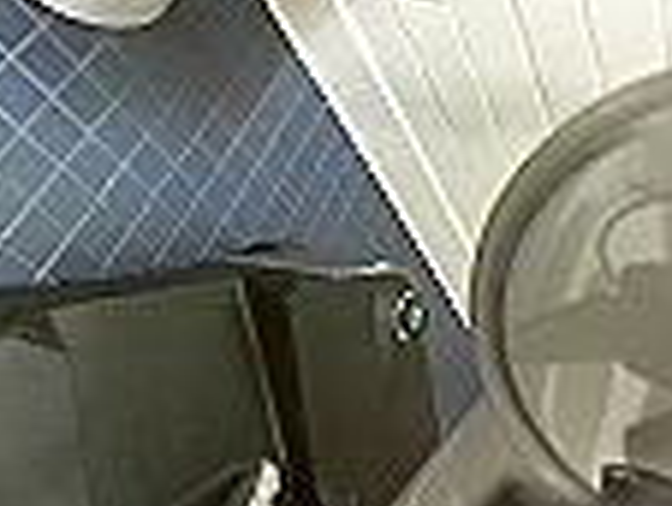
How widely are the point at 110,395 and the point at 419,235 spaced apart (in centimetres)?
83.5

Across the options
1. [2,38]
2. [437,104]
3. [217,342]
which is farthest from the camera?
[437,104]

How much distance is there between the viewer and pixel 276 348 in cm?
47.0

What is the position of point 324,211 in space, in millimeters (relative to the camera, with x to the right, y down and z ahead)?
(-20, -70, 916)

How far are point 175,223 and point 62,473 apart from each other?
0.42 metres

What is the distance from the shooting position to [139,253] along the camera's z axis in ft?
2.12

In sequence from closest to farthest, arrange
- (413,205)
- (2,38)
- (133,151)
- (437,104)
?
(2,38) < (133,151) < (437,104) < (413,205)

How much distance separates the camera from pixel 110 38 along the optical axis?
0.63m

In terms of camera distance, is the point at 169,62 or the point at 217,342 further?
the point at 169,62

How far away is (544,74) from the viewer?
2.430 ft

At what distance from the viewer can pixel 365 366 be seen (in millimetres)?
544

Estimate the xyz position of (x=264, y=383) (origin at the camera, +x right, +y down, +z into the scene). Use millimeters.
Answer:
(-64, 117, 471)

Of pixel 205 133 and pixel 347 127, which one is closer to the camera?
pixel 205 133

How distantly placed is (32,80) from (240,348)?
1.197 ft

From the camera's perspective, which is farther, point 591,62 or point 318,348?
point 591,62

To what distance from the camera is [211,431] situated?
1.387 feet

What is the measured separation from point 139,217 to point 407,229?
1.997 ft

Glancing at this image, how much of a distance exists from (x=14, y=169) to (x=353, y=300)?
370 mm

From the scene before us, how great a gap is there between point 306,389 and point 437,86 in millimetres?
558

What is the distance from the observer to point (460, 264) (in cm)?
114.3

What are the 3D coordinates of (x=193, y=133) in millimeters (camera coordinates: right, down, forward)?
(-189, -157, 713)

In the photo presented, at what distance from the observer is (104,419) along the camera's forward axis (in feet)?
1.21

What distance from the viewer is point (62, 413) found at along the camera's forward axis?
31.0 cm
